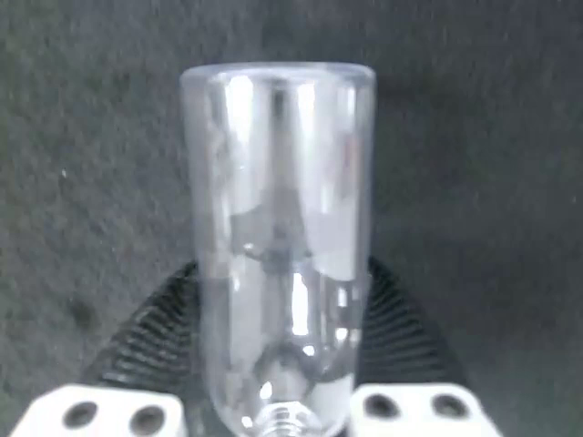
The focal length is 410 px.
Depth of the surface at (169,189) from the viewer?
Answer: Approx. 141 millimeters
Work out how far the surface at (168,216) is from the surface at (435,297).
Answer: Approx. 100 millimeters
Identify the one closer to the camera: the surface at (273,61) or the surface at (168,216).
Answer: The surface at (273,61)
the surface at (435,297) further from lens than the surface at (435,117)
(Y/N)
Answer: Y
The surface at (52,47) from the surface at (435,117), distance?
Answer: Approx. 120 millimeters
So how far away from us is the surface at (52,47) in this picture?
Answer: Approx. 127 millimeters
Estimate how far from the lens the surface at (396,223) is.
Answer: Approx. 142 millimeters
